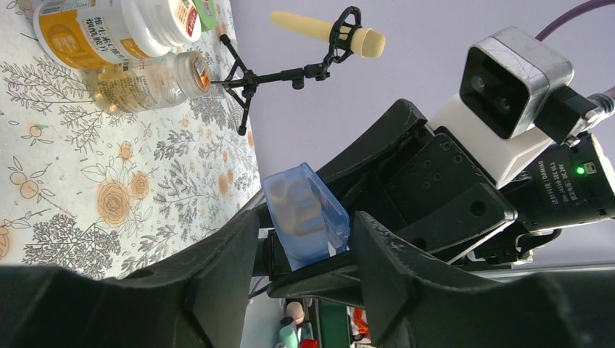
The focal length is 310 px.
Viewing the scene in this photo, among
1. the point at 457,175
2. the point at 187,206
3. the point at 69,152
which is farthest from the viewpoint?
the point at 187,206

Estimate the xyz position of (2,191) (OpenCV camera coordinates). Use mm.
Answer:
(-193, 9, 194)

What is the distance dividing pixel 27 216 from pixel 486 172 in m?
0.290

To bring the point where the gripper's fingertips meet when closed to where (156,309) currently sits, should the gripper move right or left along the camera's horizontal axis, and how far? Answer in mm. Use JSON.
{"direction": "left", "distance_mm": 23}

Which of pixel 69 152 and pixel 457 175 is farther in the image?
pixel 69 152

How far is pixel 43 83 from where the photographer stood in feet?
0.752

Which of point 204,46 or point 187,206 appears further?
point 204,46

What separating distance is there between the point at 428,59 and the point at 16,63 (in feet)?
2.393

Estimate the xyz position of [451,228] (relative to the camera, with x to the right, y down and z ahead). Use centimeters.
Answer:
(7.0, 2.5, 15.2)

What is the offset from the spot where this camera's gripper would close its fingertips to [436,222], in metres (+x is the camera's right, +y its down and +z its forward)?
(0.066, 0.004, 0.006)

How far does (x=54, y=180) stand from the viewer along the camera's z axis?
23.0 cm

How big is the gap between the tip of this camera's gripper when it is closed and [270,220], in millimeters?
25

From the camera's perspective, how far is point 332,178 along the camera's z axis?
7.24 inches

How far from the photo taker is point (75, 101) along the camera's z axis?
0.838 ft

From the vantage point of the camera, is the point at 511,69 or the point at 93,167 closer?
the point at 511,69

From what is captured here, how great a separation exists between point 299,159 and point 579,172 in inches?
25.36

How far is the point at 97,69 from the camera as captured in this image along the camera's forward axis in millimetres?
268

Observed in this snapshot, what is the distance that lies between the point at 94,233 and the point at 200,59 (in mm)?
177

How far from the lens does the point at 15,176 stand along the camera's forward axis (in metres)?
0.203

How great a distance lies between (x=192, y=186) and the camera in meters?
0.436

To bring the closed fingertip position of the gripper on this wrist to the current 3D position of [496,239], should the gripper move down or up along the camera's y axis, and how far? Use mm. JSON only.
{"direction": "down", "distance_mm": 35}

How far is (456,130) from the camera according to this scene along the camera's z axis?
180mm

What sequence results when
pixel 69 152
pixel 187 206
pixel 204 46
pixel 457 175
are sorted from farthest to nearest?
1. pixel 204 46
2. pixel 187 206
3. pixel 69 152
4. pixel 457 175

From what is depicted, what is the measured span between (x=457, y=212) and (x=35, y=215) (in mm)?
269

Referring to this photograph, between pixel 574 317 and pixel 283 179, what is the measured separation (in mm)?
137

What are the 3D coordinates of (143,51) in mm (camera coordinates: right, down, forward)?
(-127, -96, 236)

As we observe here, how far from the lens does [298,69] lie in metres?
0.548
